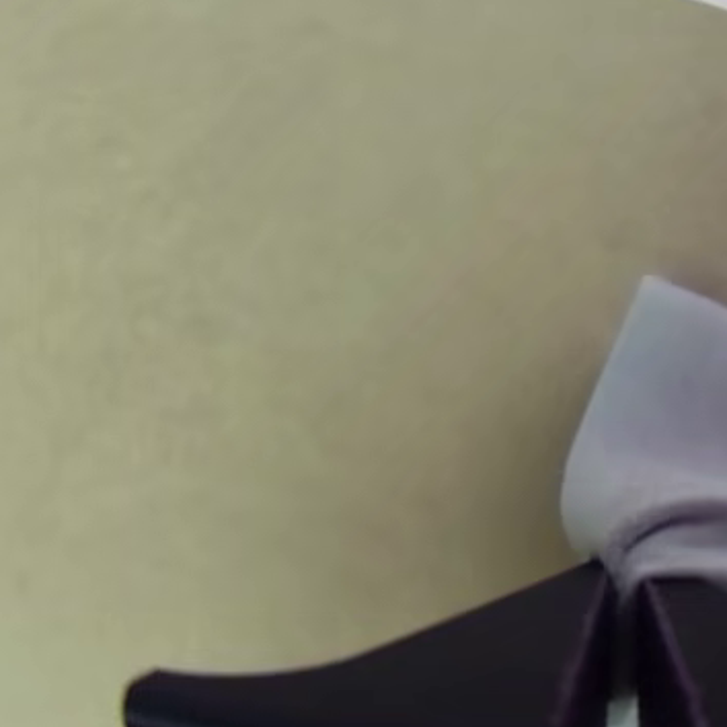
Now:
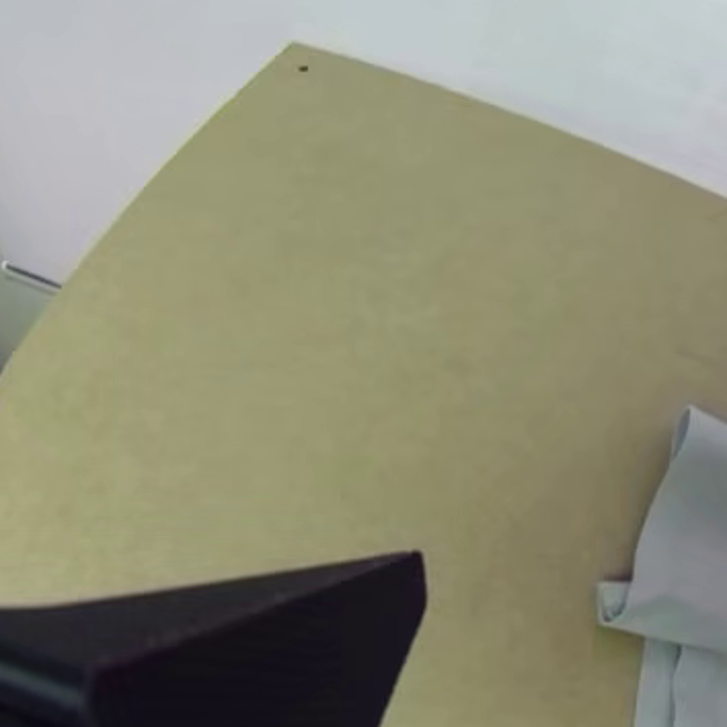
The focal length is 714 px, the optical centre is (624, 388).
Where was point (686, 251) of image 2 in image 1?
[635, 75]
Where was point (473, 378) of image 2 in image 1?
[244, 334]
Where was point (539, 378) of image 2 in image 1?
[357, 317]
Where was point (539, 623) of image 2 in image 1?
out of view
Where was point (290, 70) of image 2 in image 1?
out of view
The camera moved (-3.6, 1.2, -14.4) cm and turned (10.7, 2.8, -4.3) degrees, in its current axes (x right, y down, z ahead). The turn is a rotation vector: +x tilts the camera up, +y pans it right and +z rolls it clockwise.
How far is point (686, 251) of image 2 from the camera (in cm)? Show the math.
Same point in image 1: (635, 75)
Lens distortion: too large to triangulate
Depth ≈ 39.0 cm
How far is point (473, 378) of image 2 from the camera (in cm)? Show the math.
Same point in image 1: (244, 334)
Lens distortion: too large to triangulate
Depth ≈ 29.4 cm
